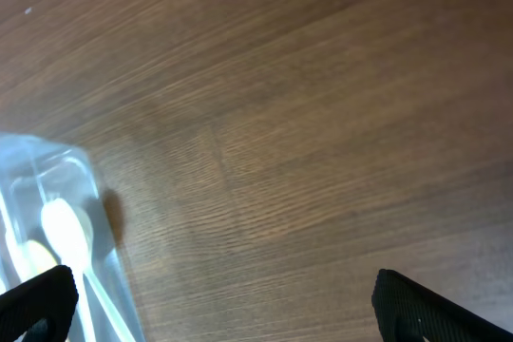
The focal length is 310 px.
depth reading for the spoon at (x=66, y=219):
25.6 centimeters
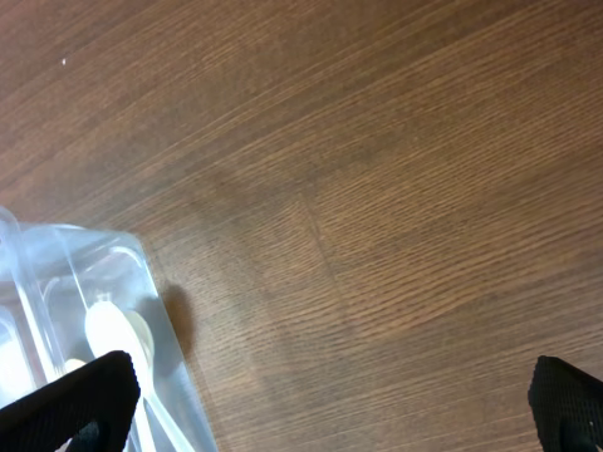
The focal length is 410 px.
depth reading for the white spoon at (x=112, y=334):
26.3 centimeters
